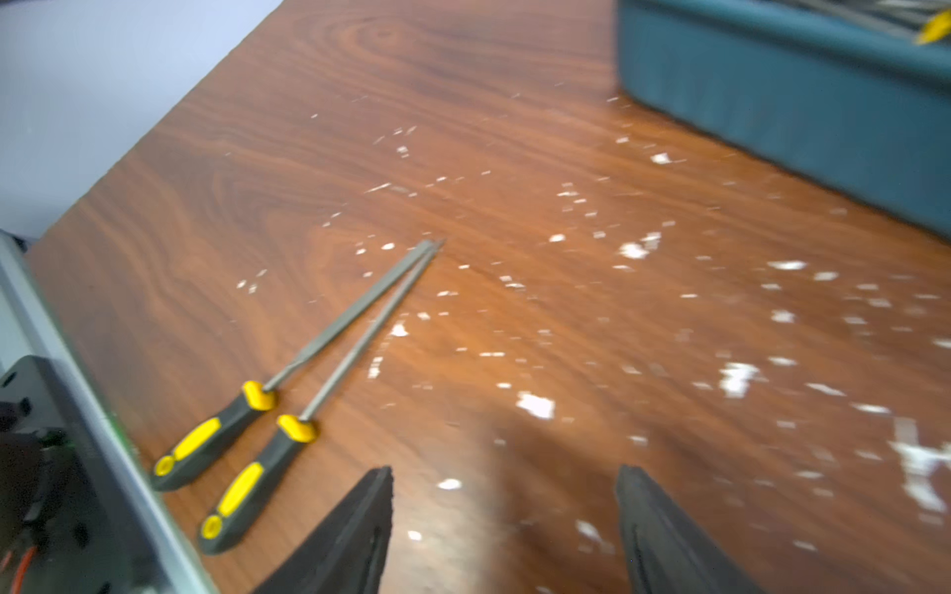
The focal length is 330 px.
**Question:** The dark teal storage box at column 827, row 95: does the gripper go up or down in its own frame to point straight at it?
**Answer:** Up

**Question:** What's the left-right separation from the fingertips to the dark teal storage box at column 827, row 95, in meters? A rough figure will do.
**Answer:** Right by 0.13 meters

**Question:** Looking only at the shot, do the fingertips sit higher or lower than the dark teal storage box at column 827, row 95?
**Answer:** Lower

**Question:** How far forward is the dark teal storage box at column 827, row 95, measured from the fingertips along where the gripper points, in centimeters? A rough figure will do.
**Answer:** Approximately 9 centimeters

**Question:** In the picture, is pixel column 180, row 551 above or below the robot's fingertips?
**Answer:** Below

